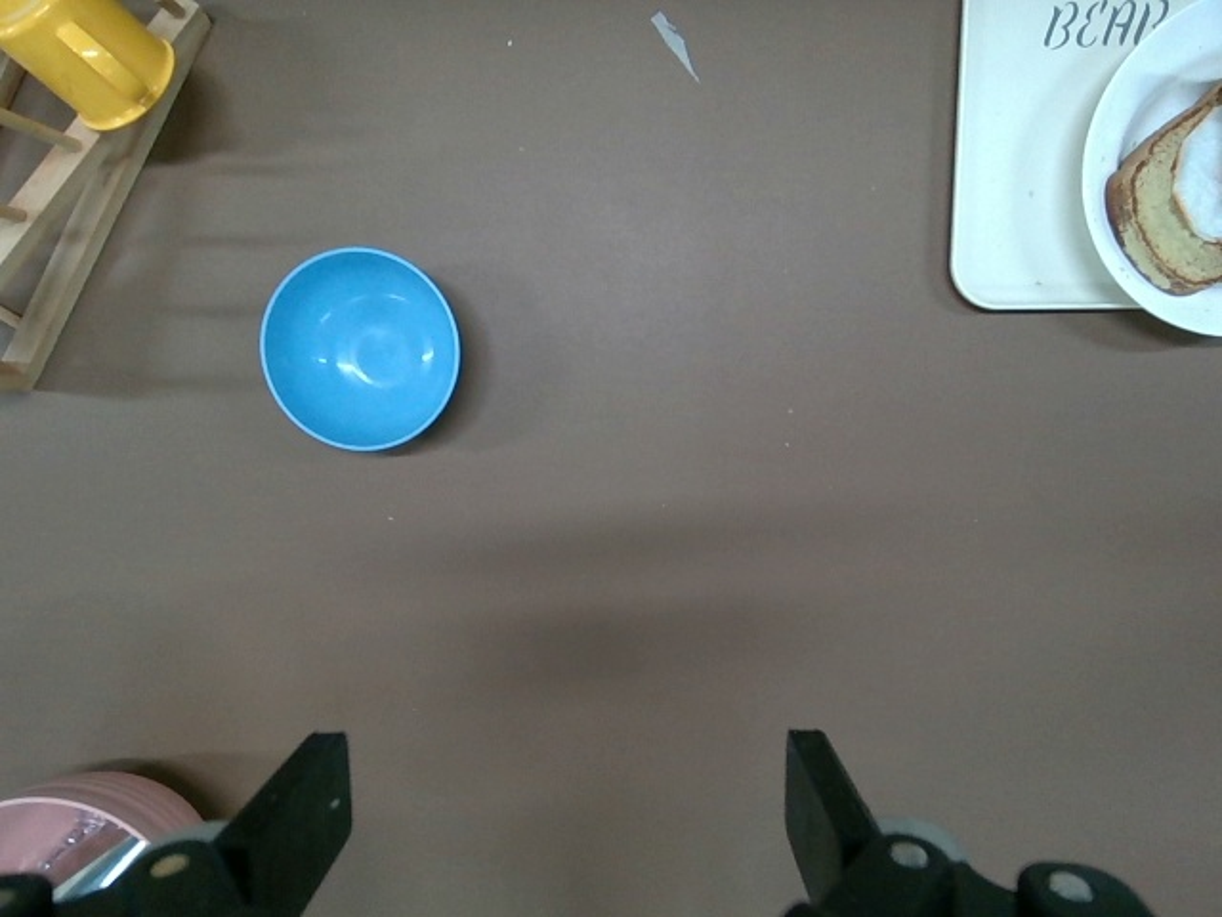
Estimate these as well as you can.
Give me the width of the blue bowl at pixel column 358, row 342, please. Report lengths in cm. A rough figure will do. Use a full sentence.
The real-world width of the blue bowl at pixel column 358, row 342 is close to 13 centimetres.
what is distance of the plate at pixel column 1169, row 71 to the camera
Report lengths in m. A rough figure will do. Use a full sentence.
In camera coordinates, the plate at pixel column 1169, row 71 has a depth of 0.52 metres.
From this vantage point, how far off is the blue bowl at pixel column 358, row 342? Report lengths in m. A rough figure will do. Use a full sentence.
The blue bowl at pixel column 358, row 342 appears at a camera distance of 0.53 metres.
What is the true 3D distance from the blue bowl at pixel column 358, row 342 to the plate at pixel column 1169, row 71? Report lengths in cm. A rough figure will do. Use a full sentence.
The Euclidean distance from the blue bowl at pixel column 358, row 342 to the plate at pixel column 1169, row 71 measures 61 centimetres.
